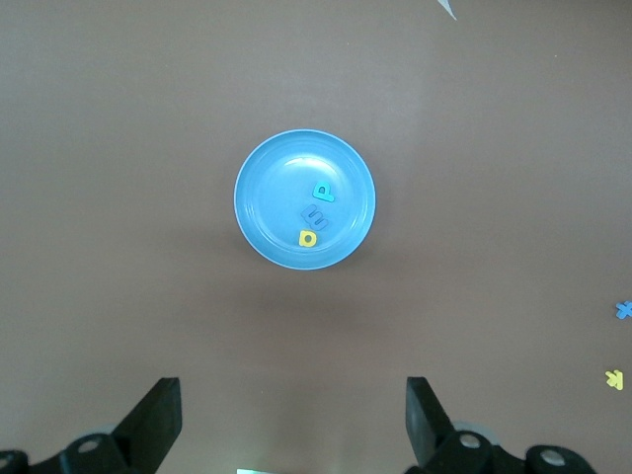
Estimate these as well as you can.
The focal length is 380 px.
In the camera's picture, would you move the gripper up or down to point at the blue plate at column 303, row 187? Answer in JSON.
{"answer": "up"}

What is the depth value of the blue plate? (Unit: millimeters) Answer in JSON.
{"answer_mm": 548}

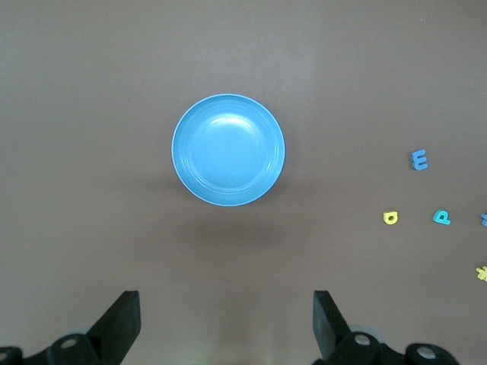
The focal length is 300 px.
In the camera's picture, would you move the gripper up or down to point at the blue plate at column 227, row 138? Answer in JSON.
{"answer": "up"}

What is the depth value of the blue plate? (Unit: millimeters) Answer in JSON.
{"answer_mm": 527}

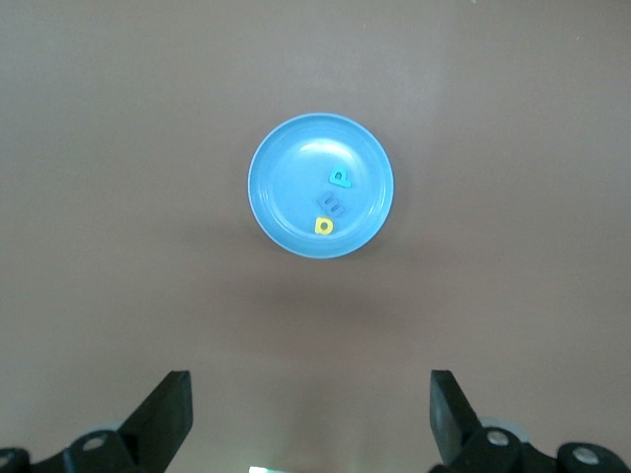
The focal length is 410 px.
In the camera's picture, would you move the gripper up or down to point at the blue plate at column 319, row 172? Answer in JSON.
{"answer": "up"}

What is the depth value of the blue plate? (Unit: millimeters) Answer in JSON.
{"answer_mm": 563}

